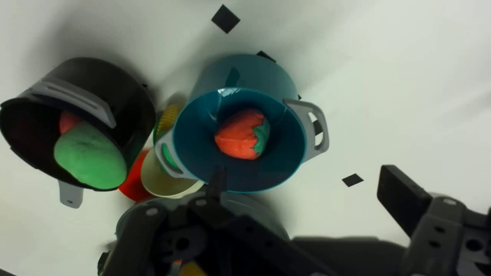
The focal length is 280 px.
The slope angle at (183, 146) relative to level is 84°.
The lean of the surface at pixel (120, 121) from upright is 8°.
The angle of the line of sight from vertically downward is 38°.
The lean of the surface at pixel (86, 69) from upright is 8°.
